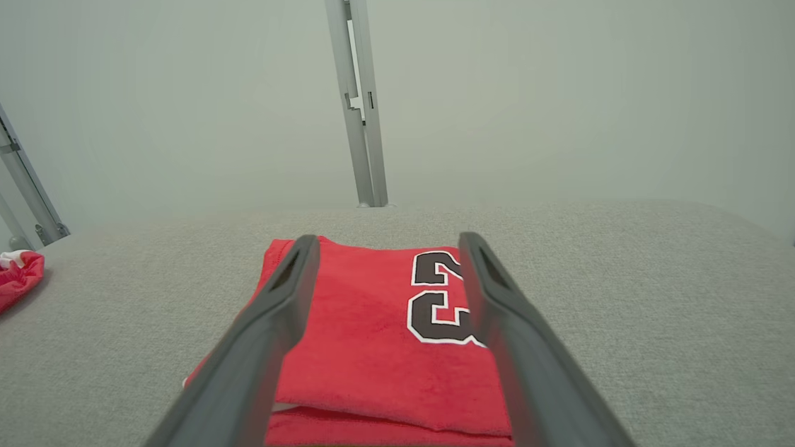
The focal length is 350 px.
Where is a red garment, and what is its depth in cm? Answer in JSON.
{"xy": [390, 378], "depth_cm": 22.5}
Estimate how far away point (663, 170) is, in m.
0.715
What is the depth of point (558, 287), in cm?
31.0
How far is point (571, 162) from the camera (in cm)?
74.1
